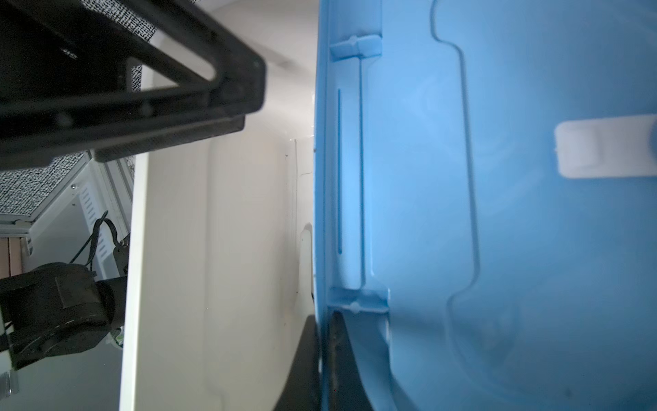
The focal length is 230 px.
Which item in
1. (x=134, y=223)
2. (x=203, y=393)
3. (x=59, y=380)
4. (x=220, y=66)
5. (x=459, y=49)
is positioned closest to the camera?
(x=220, y=66)

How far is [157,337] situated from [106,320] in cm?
20.8

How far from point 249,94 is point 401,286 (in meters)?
0.083

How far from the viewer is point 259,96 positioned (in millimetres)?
73

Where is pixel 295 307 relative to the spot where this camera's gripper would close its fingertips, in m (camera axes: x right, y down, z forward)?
(-0.029, 0.078, 0.193)

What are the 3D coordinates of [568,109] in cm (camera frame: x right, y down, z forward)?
(8.3, -2.7, 7.6)

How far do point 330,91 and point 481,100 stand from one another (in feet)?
0.190

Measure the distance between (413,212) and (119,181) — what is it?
0.519 metres

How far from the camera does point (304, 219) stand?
297mm

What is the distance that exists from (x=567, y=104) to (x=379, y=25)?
2.90 inches

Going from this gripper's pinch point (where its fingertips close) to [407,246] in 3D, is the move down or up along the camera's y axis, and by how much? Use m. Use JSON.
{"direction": "up", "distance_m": 0.033}

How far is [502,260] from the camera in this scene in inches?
3.08

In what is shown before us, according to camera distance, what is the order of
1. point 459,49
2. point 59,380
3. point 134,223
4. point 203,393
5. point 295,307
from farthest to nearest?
point 59,380, point 295,307, point 203,393, point 134,223, point 459,49

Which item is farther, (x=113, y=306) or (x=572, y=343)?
(x=113, y=306)

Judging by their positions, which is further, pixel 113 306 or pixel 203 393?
pixel 113 306

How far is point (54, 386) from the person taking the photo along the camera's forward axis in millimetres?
407

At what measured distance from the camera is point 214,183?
204mm

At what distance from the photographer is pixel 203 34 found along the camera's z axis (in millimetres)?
63

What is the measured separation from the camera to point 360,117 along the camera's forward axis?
3.88 inches

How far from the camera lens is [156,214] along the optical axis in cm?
15.5

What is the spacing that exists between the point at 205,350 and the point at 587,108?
0.246 metres

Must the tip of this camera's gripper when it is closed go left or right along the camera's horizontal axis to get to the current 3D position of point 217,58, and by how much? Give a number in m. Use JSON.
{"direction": "left", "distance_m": 0.028}

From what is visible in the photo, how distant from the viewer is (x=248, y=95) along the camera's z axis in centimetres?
7.1

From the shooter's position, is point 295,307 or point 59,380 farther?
point 59,380

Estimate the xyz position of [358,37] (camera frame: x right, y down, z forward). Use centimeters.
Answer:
(1.7, -6.4, 9.9)

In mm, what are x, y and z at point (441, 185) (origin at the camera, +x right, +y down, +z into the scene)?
(46, -4, 86)

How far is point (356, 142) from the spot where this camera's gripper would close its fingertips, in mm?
74
